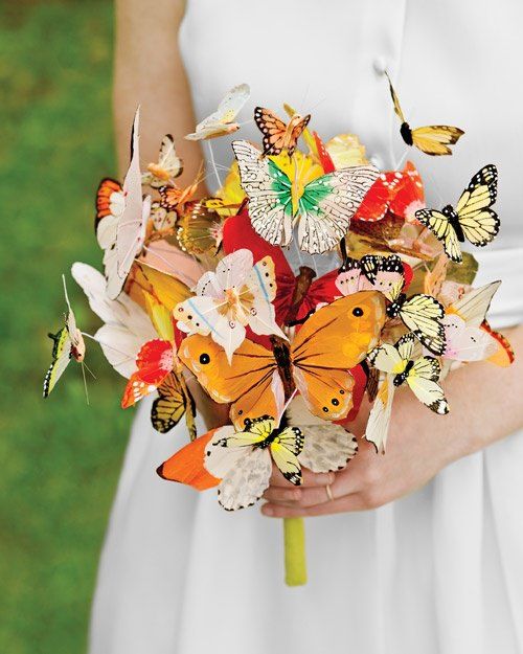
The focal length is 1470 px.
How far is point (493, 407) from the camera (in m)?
1.430
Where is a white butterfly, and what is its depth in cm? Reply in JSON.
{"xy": [129, 223], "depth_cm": 120.5}
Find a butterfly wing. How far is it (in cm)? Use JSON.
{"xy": [335, 351], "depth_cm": 116.3}
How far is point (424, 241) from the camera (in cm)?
123.3
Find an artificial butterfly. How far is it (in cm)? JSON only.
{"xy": [292, 362], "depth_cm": 117.7}
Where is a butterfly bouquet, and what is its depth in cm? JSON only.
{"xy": [278, 298], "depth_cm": 119.8}
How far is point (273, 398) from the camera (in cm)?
118.7
